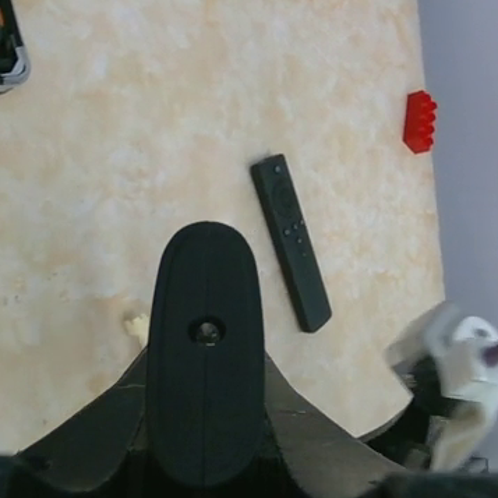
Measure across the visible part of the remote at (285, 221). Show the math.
Real size ≈ 15.1 cm
Edge pixels: (266, 159), (319, 328)
Apparent size = √((319 - 266)² + (328 - 159)²) = 177 px
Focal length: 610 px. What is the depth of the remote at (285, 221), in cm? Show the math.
Distance from the camera = focal length · real size / apparent size = 610 · 15.1 / 177 = 52.0 cm
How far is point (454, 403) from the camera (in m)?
0.24
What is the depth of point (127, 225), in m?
0.39
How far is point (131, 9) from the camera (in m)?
0.41
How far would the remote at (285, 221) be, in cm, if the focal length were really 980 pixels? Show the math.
Distance from the camera = focal length · real size / apparent size = 980 · 15.1 / 177 = 83.6 cm
